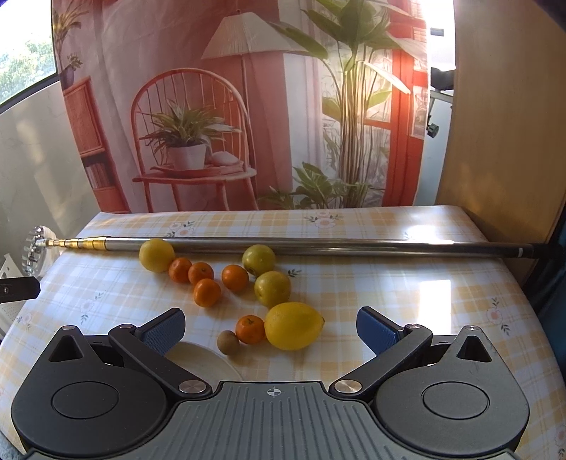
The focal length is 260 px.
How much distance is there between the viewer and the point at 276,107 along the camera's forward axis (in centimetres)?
64.7

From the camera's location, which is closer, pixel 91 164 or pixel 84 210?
pixel 91 164

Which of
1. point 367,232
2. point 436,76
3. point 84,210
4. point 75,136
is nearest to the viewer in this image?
point 367,232

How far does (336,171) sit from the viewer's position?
73.0 centimetres

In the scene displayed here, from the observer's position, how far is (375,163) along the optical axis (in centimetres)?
68.0

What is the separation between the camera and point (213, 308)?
13.68 inches

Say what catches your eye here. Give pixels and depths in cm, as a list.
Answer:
- bench [406,293]: 32.9 cm

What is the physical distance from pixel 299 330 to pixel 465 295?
0.259 m

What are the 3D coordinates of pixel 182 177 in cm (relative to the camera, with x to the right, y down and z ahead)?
(-29.9, -23.5, 83.6)

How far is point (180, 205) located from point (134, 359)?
0.914 metres

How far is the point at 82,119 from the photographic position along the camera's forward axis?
28.17 inches

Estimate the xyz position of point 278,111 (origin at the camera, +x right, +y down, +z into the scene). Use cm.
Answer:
(1.9, -37.0, 65.3)

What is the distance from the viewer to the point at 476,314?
278 mm

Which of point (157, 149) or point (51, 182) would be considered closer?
point (157, 149)

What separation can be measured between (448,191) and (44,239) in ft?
3.389

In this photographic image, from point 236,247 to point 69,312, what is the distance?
319mm

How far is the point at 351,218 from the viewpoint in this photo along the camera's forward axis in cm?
48.9

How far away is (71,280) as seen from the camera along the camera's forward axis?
16.08 inches
